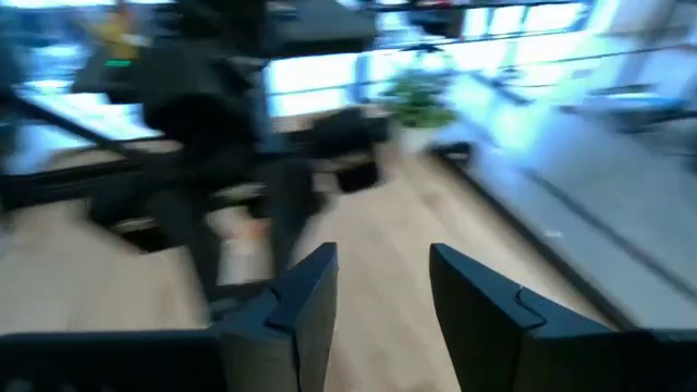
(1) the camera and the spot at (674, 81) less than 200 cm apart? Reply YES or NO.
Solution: NO.
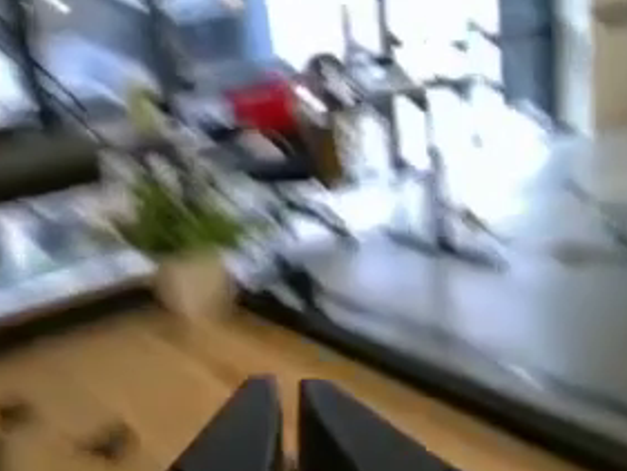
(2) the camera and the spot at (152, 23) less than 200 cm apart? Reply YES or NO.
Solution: NO.
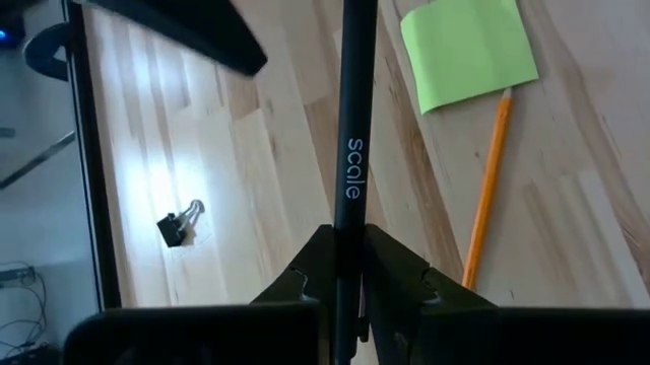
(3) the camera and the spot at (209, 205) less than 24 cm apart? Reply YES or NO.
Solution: NO.
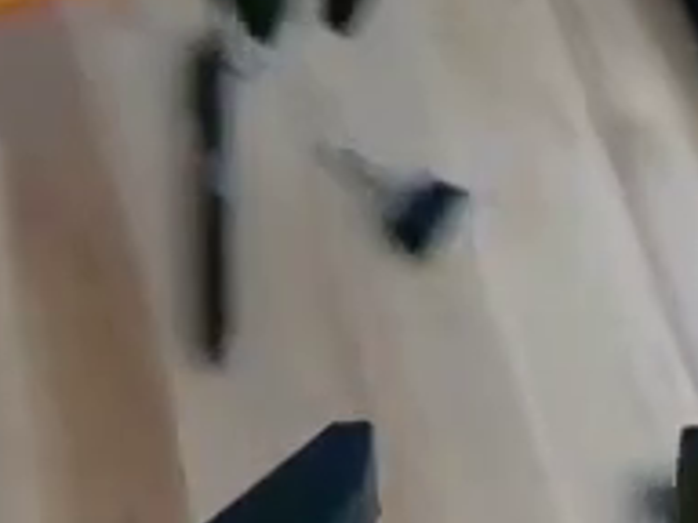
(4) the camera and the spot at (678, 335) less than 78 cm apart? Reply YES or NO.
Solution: YES.
